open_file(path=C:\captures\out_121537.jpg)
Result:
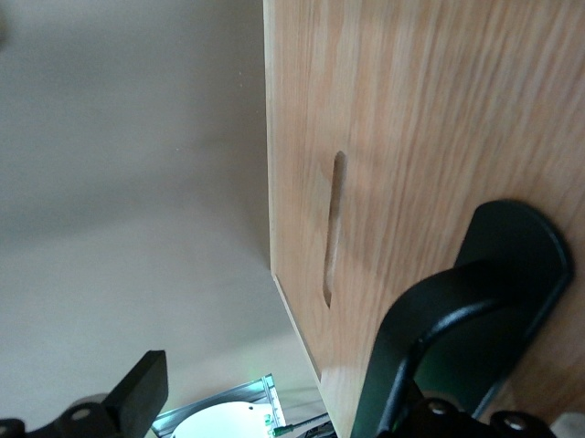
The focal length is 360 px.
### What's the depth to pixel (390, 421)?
approximately 11cm

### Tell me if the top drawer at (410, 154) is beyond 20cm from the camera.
no

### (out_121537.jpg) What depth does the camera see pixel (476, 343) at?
approximately 12cm

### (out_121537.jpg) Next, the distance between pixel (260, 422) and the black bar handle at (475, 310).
approximately 58cm

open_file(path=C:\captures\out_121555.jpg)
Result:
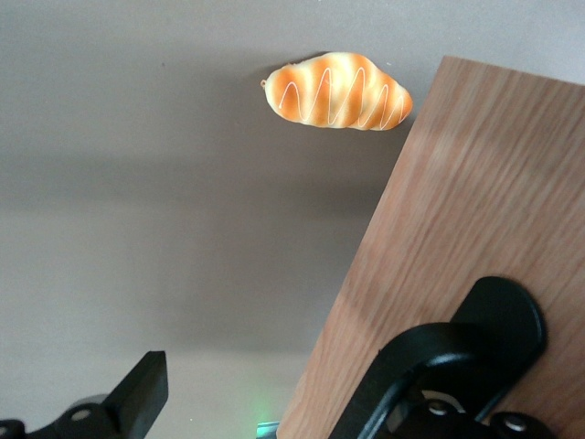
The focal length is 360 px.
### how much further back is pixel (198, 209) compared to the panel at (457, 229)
approximately 22cm

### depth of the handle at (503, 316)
approximately 11cm

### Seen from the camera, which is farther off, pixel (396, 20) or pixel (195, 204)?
pixel (195, 204)

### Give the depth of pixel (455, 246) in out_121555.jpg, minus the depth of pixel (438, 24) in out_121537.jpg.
2cm

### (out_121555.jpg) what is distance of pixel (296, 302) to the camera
approximately 45cm

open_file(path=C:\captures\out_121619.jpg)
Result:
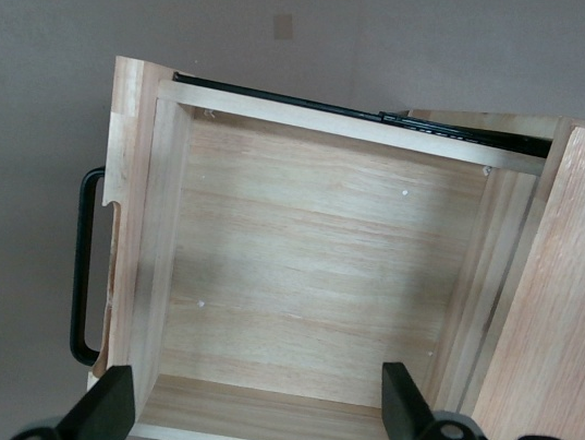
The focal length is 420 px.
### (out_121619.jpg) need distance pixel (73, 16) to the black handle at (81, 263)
approximately 36cm

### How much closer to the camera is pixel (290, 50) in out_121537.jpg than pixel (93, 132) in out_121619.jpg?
31cm

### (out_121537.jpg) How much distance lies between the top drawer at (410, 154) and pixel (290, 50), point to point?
approximately 15cm

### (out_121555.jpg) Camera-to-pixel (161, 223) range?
approximately 36cm

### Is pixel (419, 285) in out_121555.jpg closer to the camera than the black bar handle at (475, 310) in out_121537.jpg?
no

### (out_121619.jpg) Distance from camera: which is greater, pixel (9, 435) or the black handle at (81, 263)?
pixel (9, 435)

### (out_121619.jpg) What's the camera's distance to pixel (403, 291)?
approximately 40cm

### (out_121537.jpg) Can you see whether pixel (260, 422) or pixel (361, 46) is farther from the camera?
pixel (260, 422)

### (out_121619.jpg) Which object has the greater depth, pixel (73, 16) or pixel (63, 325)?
pixel (63, 325)

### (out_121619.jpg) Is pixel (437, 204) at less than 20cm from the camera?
no

